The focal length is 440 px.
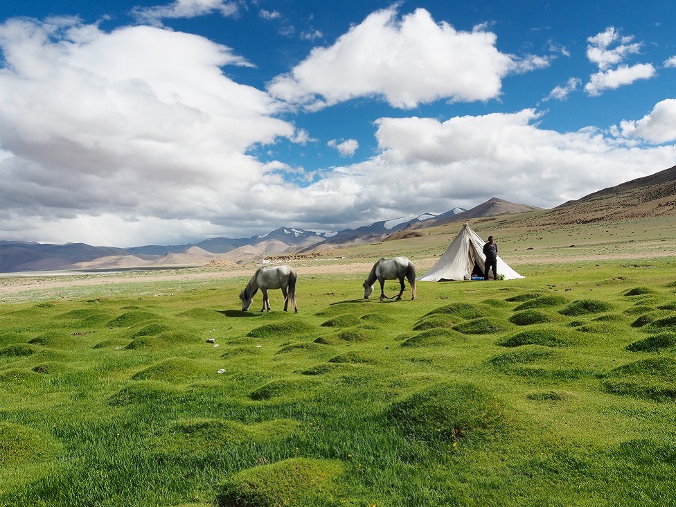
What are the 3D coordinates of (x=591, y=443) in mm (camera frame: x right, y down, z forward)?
(3990, 3000, 6941)

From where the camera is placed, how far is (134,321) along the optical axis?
80.0ft

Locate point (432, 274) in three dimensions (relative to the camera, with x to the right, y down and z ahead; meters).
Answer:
(8.20, 1.86, 38.43)

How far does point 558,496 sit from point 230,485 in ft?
14.7

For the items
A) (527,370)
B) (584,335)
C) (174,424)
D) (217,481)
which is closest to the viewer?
(217,481)

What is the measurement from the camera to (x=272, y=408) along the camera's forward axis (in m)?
9.69

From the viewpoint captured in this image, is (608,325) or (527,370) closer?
(527,370)

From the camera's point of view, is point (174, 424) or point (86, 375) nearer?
point (174, 424)

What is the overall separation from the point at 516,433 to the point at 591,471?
1.33 metres

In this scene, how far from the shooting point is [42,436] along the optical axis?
29.1 feet

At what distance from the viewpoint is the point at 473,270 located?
3803 centimetres

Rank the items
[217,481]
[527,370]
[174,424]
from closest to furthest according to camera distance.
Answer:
[217,481] < [174,424] < [527,370]

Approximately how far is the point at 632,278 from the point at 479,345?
2134 cm

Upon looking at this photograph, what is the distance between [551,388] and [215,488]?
742cm

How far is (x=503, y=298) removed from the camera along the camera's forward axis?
78.3ft

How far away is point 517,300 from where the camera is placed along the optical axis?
22.7 metres

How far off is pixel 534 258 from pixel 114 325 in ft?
191

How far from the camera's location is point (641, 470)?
19.9ft

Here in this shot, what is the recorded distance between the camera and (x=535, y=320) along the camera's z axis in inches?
679

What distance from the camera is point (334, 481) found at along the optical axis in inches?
258

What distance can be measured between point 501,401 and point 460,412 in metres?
0.88

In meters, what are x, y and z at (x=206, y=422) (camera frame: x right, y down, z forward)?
(-2.50, 3.21, 8.43)

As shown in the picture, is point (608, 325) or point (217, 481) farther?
point (608, 325)
